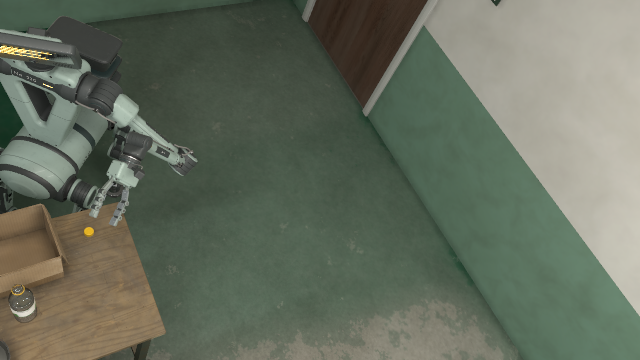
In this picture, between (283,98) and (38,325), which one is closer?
(38,325)

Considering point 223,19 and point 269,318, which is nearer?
point 269,318

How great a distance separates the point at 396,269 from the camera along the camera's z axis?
3.103 meters

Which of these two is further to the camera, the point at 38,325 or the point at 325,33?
the point at 325,33

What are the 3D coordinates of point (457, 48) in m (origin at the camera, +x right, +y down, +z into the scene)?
(0.693, -0.663, 2.849)

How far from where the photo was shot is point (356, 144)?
348.6cm

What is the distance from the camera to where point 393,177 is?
11.286 ft

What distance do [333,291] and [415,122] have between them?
1.086 metres

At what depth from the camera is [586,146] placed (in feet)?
7.866

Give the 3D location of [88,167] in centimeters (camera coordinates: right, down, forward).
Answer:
(-116.8, -6.3, 285.2)

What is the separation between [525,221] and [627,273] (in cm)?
52.1

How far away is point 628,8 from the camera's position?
209.9cm

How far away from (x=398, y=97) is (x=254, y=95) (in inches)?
34.18

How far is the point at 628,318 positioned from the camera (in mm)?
2452

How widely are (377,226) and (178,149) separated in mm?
1500

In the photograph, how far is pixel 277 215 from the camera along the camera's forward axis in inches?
119.99

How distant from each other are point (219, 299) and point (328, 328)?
0.557 metres

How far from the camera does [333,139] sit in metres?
3.450

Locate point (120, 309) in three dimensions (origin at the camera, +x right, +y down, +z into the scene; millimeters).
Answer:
(-636, 413, 1803)

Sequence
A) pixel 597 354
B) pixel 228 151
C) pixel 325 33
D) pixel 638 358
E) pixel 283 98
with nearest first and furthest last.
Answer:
pixel 638 358 → pixel 597 354 → pixel 228 151 → pixel 283 98 → pixel 325 33

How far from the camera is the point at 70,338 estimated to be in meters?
1.713

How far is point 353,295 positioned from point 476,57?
134.9cm

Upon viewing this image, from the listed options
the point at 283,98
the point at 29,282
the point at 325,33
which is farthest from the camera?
the point at 325,33
